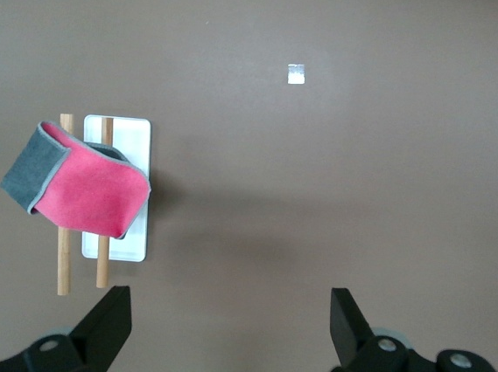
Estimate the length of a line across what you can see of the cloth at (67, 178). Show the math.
Actual size ≈ 15.7 cm
Endpoints: (17, 157), (139, 209)
Apparent size = √((139 − 17)² + (209 − 157)²) = 133 px
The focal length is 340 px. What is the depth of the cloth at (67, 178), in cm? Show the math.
Distance = focal length × actual size / apparent size = 340 × 15.7 / 133 = 40.1 cm
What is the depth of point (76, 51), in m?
0.535
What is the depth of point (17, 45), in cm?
53.3
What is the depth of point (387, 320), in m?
0.591
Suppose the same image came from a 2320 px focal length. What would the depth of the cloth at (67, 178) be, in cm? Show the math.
Distance = focal length × actual size / apparent size = 2320 × 15.7 / 133 = 273.9 cm
